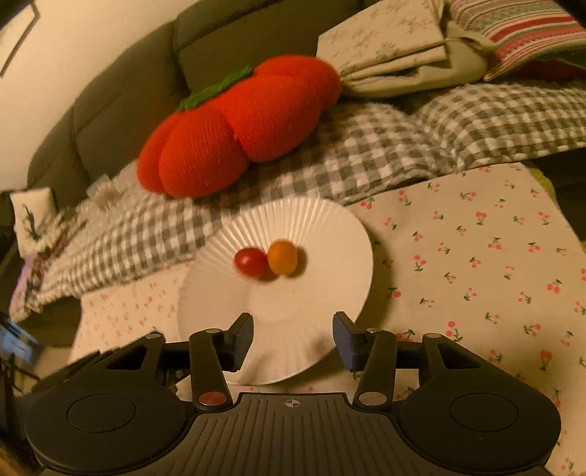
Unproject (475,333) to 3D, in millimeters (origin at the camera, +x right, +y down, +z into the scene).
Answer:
(148, 65, 180)

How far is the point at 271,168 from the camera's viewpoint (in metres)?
0.360

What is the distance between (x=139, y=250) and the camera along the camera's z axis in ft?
1.316

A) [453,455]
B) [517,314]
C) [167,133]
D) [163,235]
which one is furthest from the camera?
[163,235]

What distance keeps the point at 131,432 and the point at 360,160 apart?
0.337 meters

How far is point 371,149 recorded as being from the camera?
1.047ft

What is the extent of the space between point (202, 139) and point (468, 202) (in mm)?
318

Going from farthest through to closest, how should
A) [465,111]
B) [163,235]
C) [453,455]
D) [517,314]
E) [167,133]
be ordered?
1. [163,235]
2. [167,133]
3. [465,111]
4. [517,314]
5. [453,455]

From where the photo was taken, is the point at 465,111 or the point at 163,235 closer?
the point at 465,111

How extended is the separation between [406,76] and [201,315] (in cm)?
47.0

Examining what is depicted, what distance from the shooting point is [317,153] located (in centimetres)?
34.4

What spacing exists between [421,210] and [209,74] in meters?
0.741

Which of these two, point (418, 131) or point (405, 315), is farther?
point (418, 131)

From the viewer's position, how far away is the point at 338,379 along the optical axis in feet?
0.679

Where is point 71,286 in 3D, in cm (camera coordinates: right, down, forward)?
(-51.1, 7.5, 47.1)

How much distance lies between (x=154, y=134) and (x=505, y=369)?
0.536 meters

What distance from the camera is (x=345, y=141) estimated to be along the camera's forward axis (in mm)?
341

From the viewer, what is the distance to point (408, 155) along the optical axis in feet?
0.957

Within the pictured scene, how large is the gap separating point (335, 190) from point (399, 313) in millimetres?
162

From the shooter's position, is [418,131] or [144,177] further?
[144,177]

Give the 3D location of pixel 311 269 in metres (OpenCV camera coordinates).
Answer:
(0.018, 0.016, 0.281)

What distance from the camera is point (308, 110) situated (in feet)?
0.994

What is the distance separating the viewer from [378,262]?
264mm
